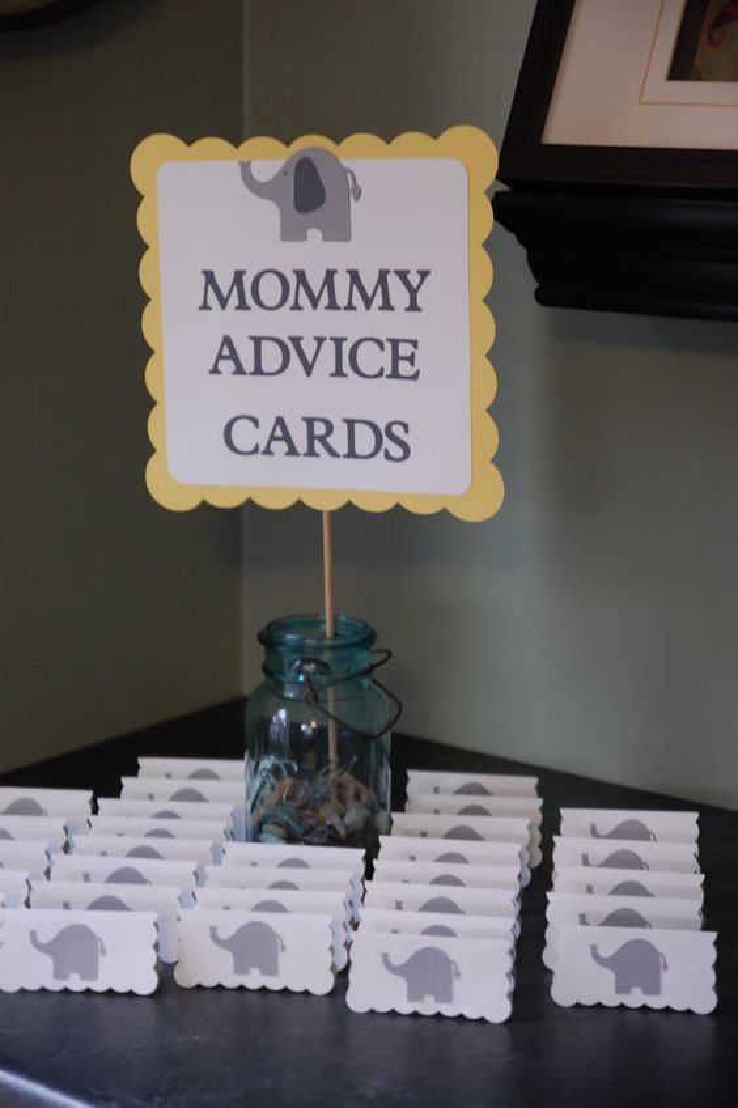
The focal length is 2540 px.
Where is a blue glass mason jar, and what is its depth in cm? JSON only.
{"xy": [319, 735], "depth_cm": 168.0}
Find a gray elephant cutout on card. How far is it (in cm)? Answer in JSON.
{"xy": [309, 195], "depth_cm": 161.5}
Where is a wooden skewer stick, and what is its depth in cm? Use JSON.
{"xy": [329, 635], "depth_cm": 168.2}
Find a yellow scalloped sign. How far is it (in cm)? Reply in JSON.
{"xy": [319, 323], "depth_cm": 163.0}
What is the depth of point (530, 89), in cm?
161.7
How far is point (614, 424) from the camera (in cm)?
183.2
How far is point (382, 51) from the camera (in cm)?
190.2
